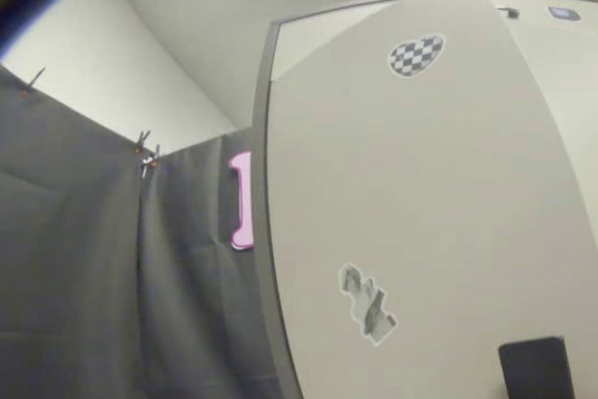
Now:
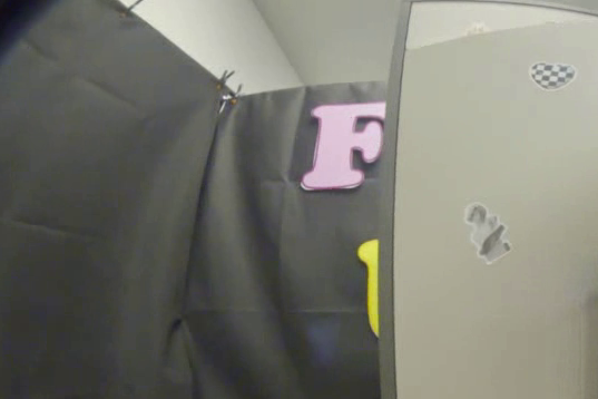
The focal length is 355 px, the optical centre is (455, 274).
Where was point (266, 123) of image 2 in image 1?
[188, 182]
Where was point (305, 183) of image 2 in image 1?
[235, 242]
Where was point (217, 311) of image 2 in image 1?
[180, 388]
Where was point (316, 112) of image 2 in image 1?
[234, 162]
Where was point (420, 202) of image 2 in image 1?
[296, 267]
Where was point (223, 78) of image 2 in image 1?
[140, 141]
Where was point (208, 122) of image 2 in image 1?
[132, 191]
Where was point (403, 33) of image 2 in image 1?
[269, 62]
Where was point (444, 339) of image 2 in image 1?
out of view
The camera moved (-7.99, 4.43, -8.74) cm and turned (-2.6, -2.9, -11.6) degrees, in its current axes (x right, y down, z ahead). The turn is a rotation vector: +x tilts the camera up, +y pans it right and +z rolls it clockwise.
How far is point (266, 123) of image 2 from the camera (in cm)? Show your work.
Same point in image 1: (188, 182)
Lens distortion: too large to triangulate
Estimated depth ≈ 93.2 cm
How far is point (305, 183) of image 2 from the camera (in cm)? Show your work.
Same point in image 1: (235, 242)
Lens distortion: too large to triangulate
Estimated depth ≈ 93.0 cm
